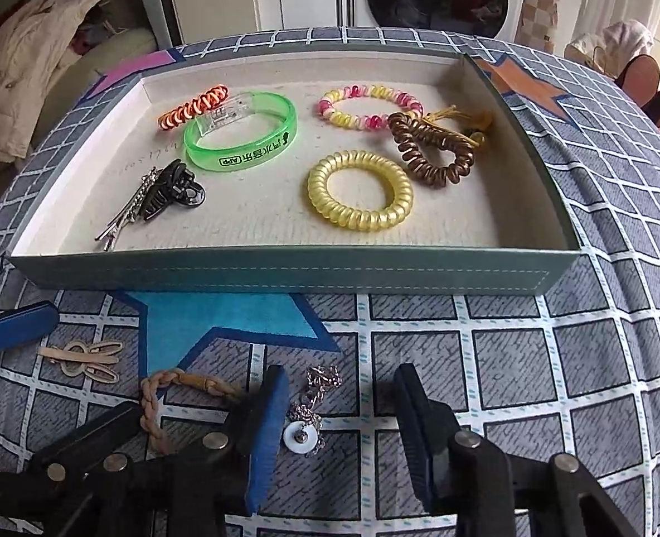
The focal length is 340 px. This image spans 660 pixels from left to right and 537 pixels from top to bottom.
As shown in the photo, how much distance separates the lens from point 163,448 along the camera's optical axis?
0.359 ft

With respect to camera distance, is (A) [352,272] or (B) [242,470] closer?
(B) [242,470]

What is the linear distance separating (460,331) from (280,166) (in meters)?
0.13

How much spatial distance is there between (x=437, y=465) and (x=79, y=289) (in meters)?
0.19

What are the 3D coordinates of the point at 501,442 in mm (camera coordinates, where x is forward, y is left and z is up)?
(107, -66, -66)

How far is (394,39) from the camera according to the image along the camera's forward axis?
0.33m

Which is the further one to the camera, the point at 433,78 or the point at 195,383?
the point at 433,78

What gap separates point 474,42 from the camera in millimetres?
341

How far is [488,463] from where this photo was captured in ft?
0.21

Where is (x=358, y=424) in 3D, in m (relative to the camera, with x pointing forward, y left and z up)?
(0.116, -0.010, -0.057)

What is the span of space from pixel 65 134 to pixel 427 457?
0.43 metres

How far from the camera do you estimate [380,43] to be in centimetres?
32.8

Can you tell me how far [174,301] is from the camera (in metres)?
0.15

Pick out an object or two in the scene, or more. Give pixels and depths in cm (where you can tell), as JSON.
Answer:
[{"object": "white pendant", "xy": [301, 437], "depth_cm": 10.9}, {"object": "teal tray", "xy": [287, 275], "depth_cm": 13.3}, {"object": "grey checked cloth", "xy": [599, 384], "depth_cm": 11.2}, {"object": "braided brown bracelet", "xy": [181, 395]}, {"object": "gold hair clip", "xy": [83, 359], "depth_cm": 13.0}, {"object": "green bangle", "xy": [242, 133]}]

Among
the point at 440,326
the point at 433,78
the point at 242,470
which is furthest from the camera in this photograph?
the point at 433,78

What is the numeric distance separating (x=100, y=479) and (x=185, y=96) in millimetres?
302

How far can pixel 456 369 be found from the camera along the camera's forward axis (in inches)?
4.97

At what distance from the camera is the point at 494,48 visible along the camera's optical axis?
1.076 ft
